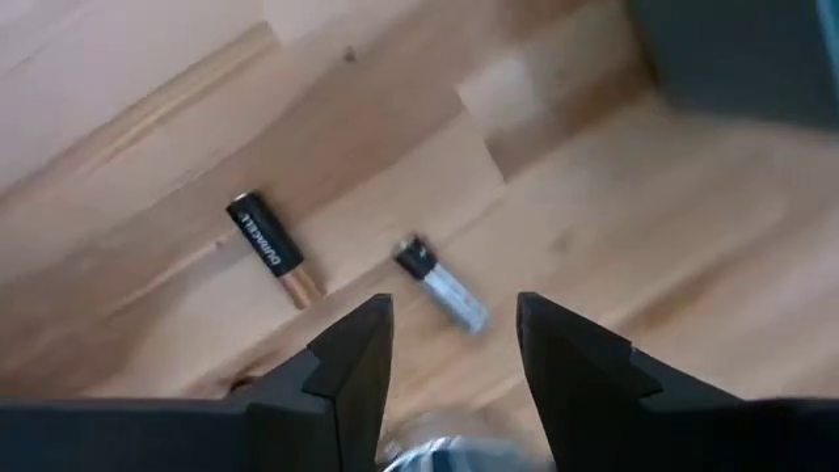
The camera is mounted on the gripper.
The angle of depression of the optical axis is 73°.
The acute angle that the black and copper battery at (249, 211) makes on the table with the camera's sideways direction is 64°.
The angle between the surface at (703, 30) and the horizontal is 78°.
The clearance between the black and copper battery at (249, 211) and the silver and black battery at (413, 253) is 0.036 m.
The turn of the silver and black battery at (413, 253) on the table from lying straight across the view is 48°.
